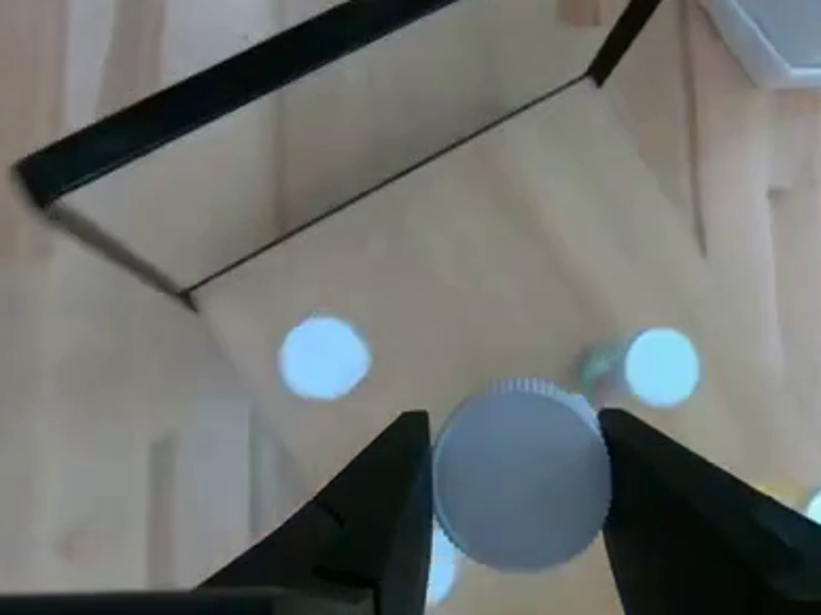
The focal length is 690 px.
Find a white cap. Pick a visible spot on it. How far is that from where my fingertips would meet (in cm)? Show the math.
Where the fingertips would meet: pixel (530, 443), depth ~ 10.9 cm
White cap: pixel (520, 480), depth ~ 9.4 cm
Ahead = object depth - fingertip depth = 9.4 - 10.9 = -1.5 cm
Right of the fingertips ~ -0.3 cm
Down from the fingertips ~ 0.3 cm
Straight-line distance = sqrt(ahead**2 + right**2 + down**2) = sqrt((-1.5)**2 + (-0.3)**2 + 0.3**2) = 1.6 cm
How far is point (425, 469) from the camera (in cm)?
8.7
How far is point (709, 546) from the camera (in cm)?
7.1
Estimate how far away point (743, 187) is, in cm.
35.9
